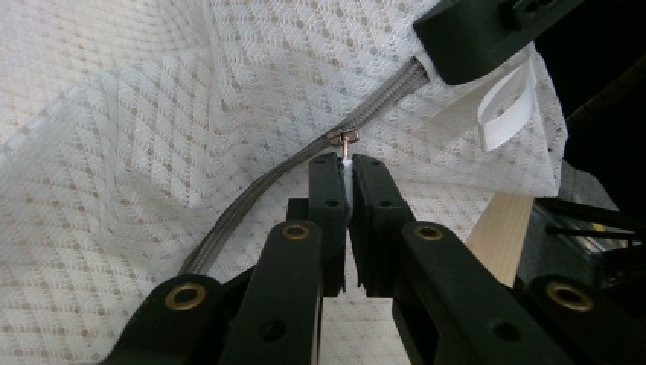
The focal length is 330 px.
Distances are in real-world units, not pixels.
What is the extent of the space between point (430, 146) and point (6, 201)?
0.527 feet

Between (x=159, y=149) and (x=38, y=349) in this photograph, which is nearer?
(x=38, y=349)

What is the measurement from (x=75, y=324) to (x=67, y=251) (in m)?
0.025

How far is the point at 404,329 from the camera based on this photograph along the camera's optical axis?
0.074m

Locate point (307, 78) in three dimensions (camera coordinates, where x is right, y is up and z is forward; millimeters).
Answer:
(-6, 38, 121)

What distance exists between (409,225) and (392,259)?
1.1 centimetres

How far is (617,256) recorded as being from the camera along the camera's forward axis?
4.645ft

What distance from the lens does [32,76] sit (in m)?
0.133

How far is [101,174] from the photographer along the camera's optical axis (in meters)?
0.128

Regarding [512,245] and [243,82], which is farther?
[512,245]

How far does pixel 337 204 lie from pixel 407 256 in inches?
0.89

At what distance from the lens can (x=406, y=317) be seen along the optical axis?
0.074 metres

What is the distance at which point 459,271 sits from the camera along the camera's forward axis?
6.0cm

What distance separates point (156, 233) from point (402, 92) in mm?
109

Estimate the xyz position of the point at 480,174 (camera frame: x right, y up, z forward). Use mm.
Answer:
(78, 4, 164)

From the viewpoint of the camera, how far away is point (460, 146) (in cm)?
14.9

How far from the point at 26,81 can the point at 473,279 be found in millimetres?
172

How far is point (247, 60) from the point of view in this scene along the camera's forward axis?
0.120 metres

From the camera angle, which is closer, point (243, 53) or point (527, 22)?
point (527, 22)

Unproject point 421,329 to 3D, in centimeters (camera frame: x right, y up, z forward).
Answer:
(2.1, -3.1, 7.0)

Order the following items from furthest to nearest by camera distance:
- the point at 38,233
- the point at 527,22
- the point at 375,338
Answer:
the point at 375,338 > the point at 38,233 > the point at 527,22

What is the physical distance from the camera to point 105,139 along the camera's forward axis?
0.432 feet

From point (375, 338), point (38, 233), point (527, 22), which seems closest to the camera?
point (527, 22)
